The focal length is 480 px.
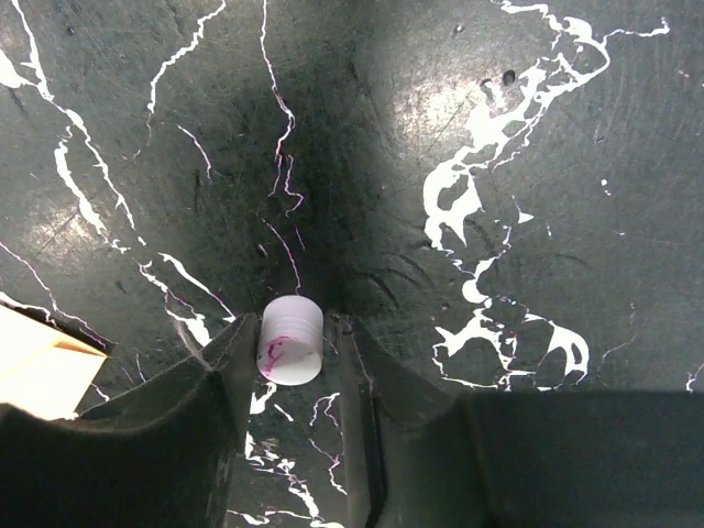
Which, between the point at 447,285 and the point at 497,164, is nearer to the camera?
the point at 497,164

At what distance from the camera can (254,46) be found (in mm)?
113

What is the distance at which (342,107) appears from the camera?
121mm

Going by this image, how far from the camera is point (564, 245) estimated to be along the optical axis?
0.484 ft

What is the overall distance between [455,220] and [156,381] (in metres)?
0.092

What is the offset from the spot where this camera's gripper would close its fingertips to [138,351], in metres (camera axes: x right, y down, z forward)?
(-0.058, 0.012, 0.016)

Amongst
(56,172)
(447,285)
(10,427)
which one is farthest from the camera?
(447,285)

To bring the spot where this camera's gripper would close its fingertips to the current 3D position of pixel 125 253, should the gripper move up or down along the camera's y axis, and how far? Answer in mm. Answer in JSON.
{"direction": "up", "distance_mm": 22}

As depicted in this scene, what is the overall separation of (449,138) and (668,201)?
0.221 feet

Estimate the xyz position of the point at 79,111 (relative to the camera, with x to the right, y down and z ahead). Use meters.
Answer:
(-0.070, -0.039, 0.118)

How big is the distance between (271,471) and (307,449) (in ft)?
0.075

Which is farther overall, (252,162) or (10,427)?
(252,162)

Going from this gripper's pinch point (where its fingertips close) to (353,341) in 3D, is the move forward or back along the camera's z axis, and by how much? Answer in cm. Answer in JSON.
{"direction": "back", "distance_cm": 3.2}

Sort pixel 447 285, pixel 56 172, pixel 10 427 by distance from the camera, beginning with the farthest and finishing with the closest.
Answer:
pixel 447 285 > pixel 56 172 > pixel 10 427

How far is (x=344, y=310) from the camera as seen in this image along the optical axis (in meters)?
0.158

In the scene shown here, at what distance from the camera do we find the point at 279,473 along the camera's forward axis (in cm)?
20.6

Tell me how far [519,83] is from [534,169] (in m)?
0.024

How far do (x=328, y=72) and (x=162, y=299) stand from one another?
8.9cm

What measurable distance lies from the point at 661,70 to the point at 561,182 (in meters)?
0.034

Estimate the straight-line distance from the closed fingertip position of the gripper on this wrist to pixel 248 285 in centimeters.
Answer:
2.0

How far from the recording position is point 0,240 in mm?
137

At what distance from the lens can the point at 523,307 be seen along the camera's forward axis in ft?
0.524

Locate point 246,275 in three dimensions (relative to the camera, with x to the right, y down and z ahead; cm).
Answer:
(-3.3, 0.4, 14.8)

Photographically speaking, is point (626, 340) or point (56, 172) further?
point (626, 340)

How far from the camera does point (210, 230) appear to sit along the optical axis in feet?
0.456

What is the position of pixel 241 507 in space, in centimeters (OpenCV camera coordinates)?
(-5.3, 11.6, 22.1)

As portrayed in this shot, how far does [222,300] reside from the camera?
0.153m
